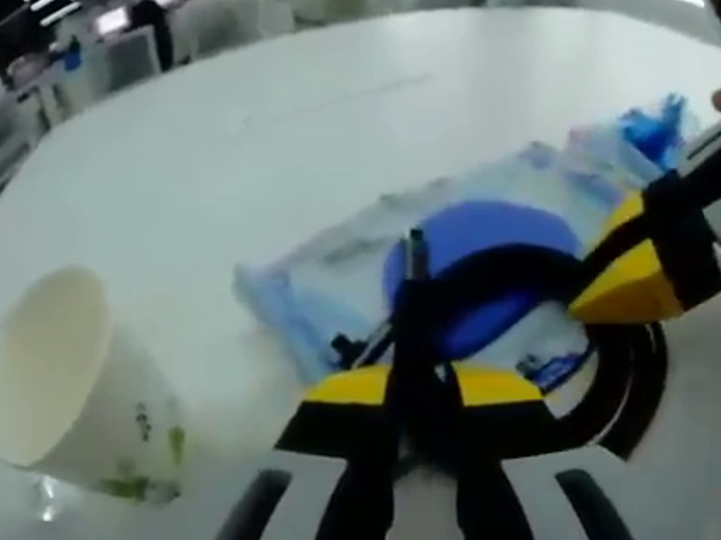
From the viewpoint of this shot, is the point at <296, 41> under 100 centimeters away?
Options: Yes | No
Yes
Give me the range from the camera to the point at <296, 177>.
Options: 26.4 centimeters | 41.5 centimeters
26.4 centimeters
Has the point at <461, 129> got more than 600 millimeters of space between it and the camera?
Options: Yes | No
No
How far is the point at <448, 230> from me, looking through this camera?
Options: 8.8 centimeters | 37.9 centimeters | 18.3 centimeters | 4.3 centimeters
18.3 centimeters
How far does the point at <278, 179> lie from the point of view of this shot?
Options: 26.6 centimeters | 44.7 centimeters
26.6 centimeters
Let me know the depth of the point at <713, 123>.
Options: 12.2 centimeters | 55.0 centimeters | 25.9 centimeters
25.9 centimeters
